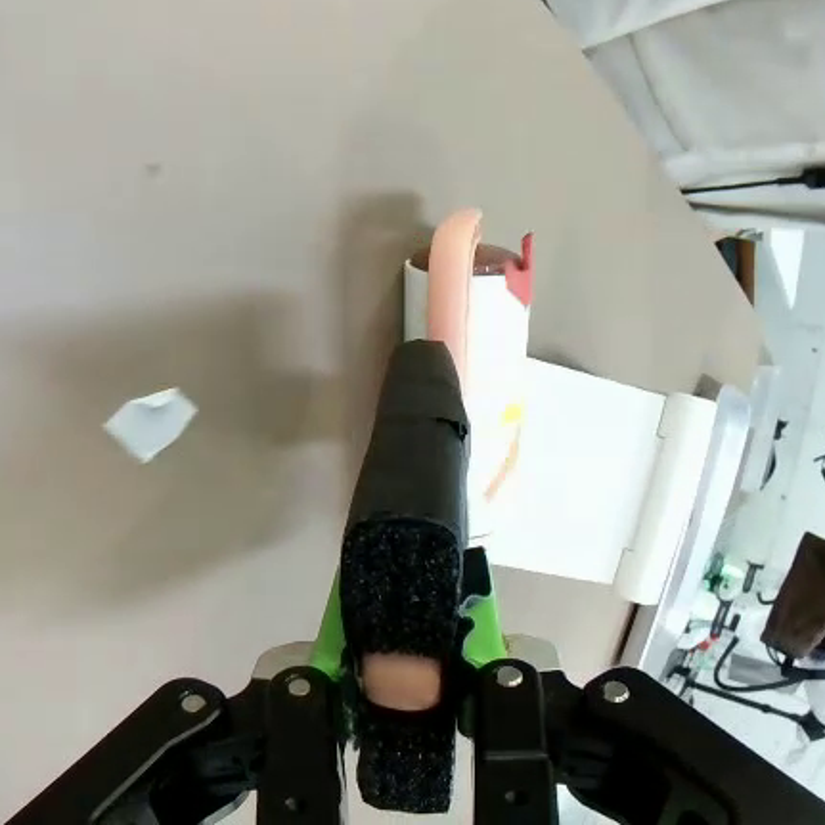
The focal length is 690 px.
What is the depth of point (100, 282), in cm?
16.1
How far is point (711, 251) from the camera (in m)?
0.61
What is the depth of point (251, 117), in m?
0.18
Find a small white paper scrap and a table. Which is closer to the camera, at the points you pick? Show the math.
Small white paper scrap: pixel (152, 425), depth ≈ 18.2 cm
Table: pixel (29, 157), depth ≈ 13.9 cm
Comparison: 13.9 < 18.2
Answer: table
